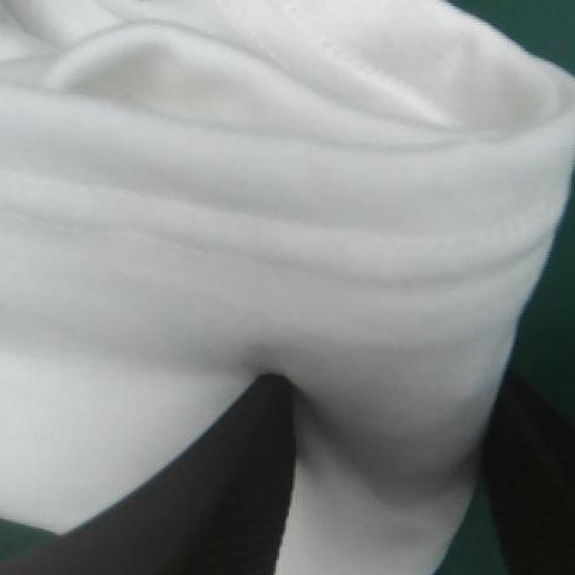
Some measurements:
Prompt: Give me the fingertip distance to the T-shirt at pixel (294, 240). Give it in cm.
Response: 4

